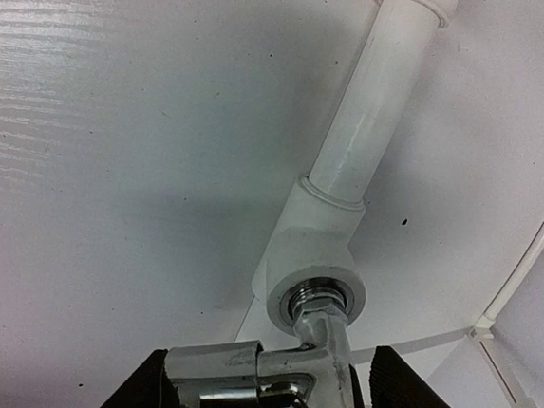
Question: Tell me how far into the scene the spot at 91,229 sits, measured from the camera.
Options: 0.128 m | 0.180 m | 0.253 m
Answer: 0.128 m

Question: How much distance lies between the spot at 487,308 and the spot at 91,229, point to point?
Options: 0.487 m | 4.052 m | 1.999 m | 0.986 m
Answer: 0.487 m

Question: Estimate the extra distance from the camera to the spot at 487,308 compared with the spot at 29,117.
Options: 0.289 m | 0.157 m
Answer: 0.289 m

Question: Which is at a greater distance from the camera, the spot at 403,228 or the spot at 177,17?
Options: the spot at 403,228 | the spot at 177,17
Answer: the spot at 403,228

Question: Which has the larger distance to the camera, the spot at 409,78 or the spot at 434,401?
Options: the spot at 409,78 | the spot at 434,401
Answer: the spot at 409,78

